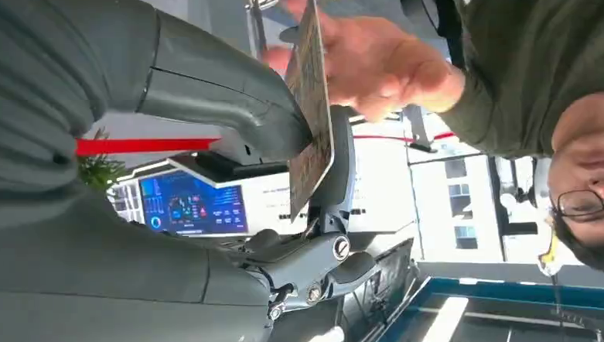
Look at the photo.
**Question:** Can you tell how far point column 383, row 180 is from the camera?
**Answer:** I'd say 562 cm.

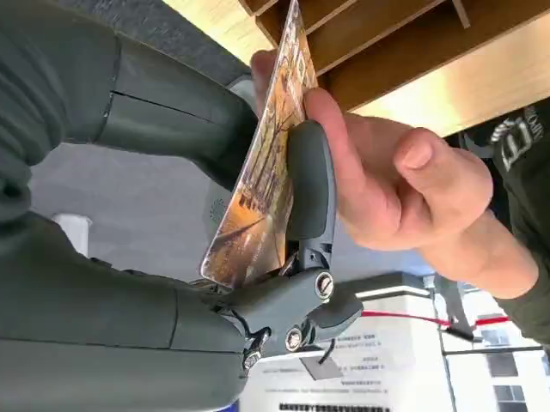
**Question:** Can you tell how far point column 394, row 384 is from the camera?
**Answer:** I'd say 499 cm.

